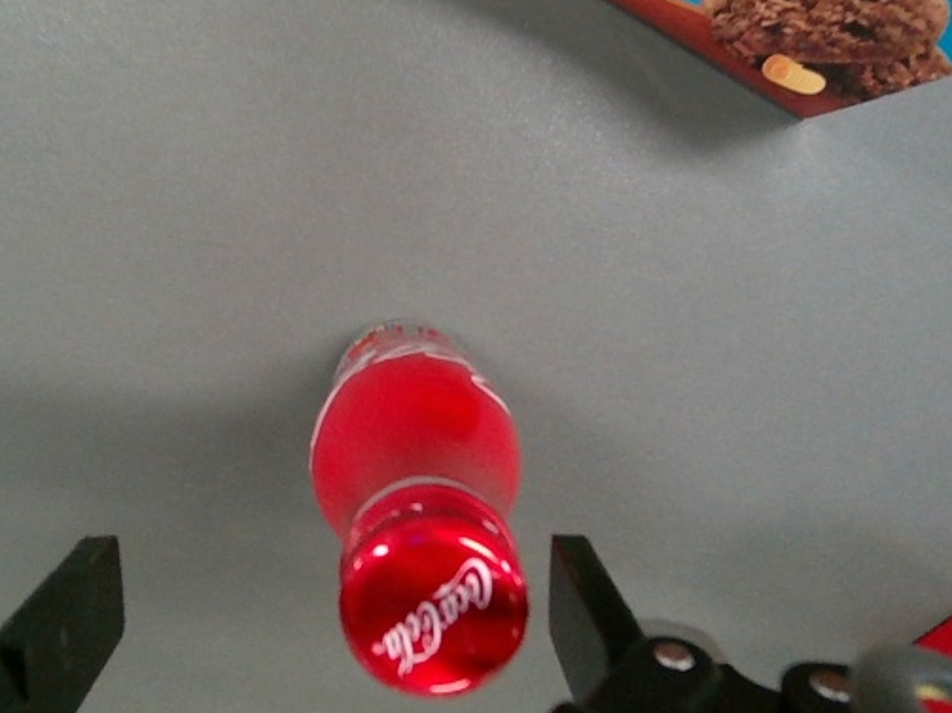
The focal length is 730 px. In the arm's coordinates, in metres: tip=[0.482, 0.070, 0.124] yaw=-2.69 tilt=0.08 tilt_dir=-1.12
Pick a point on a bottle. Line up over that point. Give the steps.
Bottle: pixel (413, 445)
Spot straight below the gripper: (329, 545)
Gap right in the picture ≈ 0.018 m
Gap up in the picture ≈ 0.024 m
Picture right, in the arm's axes = (cos(yaw), sin(yaw)) = (cos(-2.69), sin(-2.69)) = (-0.900, -0.436)
Picture up, in the arm's axes = (-sin(yaw), cos(yaw)) = (0.436, -0.900)
Move = gap right * picture right + gap up * picture up = 0.018 * (-0.900, -0.436) + 0.024 * (0.436, -0.900) = (-0.006, -0.029) m
New position = tip + move = (0.482, 0.070) + (-0.006, -0.029) = (0.476, 0.041) m
Distance to move = sqrt((-0.006)^2 + (-0.029)^2) = 0.030 m
Lined up to begin with (within 0.02 m)? 0.030 >= 0.02, so no
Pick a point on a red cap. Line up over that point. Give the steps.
Red cap: pixel (434, 606)
Spot straight below the gripper: (329, 545)
Gap right in the picture ≈ 0.019 m
Gap up in the picture ≈ 0.012 m (as if seen from straight overhead; perspective puts the point's pixel below the landing spot)
Picture right, in the arm's axes = (cos(yaw), sin(yaw)) = (cos(-2.69), sin(-2.69)) = (-0.900, -0.436)
Picture up, in the arm's axes = (-sin(yaw), cos(yaw)) = (0.436, -0.900)
Move = gap right * picture right + gap up * picture up = 0.019 * (-0.900, -0.436) + 0.012 * (0.436, -0.900) = (-0.012, -0.019) m
New position = tip + move = (0.482, 0.070) + (-0.012, -0.019) = (0.470, 0.051) m
Distance to move = sqrt((-0.012)^2 + (-0.019)^2) = 0.022 m
Lined up to begin with (within 0.02 m)? 0.022 >= 0.02, so no
